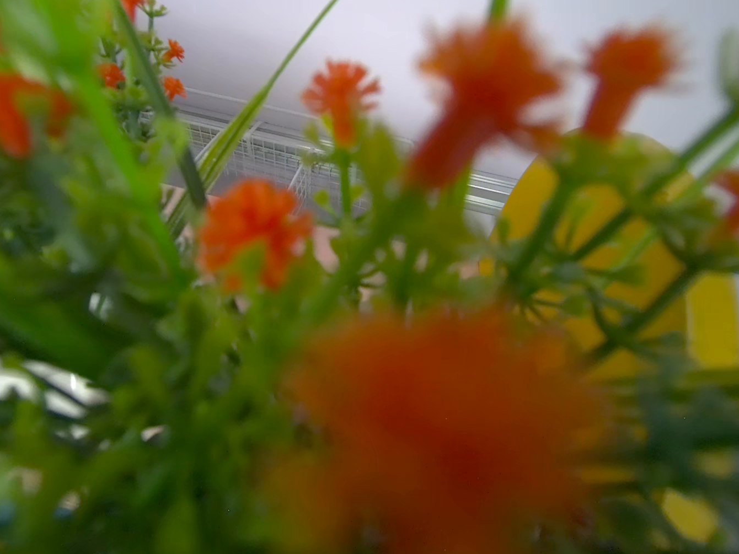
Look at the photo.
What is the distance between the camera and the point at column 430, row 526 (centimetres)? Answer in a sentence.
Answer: From the viewpoint of this photo, the point at column 430, row 526 is 5.2 cm away.
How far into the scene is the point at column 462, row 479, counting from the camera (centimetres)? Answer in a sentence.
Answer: The point at column 462, row 479 has a depth from the camera of 5.4 cm.
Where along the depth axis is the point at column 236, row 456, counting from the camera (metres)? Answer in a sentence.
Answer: The z-distance from the camera to the point at column 236, row 456 is 0.063 m.
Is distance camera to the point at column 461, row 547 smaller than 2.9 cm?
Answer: No.
